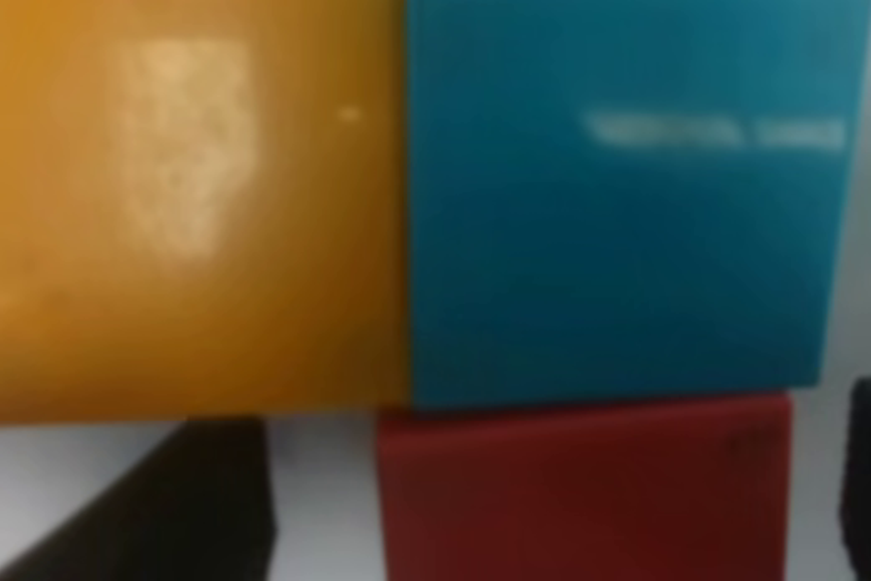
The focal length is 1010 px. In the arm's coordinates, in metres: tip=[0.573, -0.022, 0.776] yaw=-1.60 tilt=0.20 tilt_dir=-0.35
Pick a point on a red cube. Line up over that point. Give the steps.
Red cube: pixel (581, 490)
Where the gripper would land: (531, 434)
Error right in the image ≈ 0.003 m
Error up in the image ≈ 0.003 m
Image right, in the arm's axes = (cos(yaw), sin(yaw)) = (cos(-1.60), sin(-1.60)) = (-0.029, -1.000)
Image up, in the arm's axes = (-sin(yaw), cos(yaw)) = (1.000, -0.029)
Move = error right · image right + error up · image up = 0.003 · (-0.029, -1.000) + 0.003 · (1.000, -0.029) = (0.003, -0.003) m
Target = tip + move = (0.573, -0.022) + (0.003, -0.003) = (0.576, -0.025) m
Distance to move = √(0.003² + (-0.003)²) = 0.004 m
Already lined up (within 0.02 m)? 0.004 < 0.02, so yes
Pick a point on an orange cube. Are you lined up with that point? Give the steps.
Orange cube: pixel (172, 181)
Where the gripper would land: (531, 434)
Error right in the image ≈ -0.035 m
Error up in the image ≈ 0.035 m
Image right, in the arm's axes = (cos(yaw), sin(yaw)) = (cos(-1.60), sin(-1.60)) = (-0.029, -1.000)
Image up, in the arm's axes = (-sin(yaw), cos(yaw)) = (1.000, -0.029)
Move = error right · image right + error up · image up = -0.035 · (-0.029, -1.000) + 0.035 · (1.000, -0.029) = (0.036, 0.034) m
Target = tip + move = (0.573, -0.022) + (0.036, 0.034) = (0.609, 0.012) m
Distance to move = √(0.036² + 0.034²) = 0.050 m
Lined up (within 0.02 m)? 0.050 ≥ 0.02, so no
